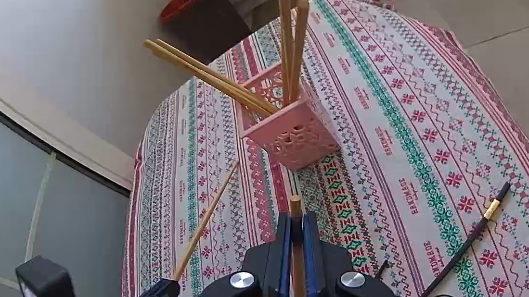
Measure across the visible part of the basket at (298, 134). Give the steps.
Real size ≈ 12.1 cm
Edge pixels: (255, 76), (307, 165)
Size in the image = √((307 − 255)² + (165 − 76)²) = 103 px
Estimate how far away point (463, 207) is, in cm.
24.9
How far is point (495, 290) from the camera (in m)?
0.196
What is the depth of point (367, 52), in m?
0.405
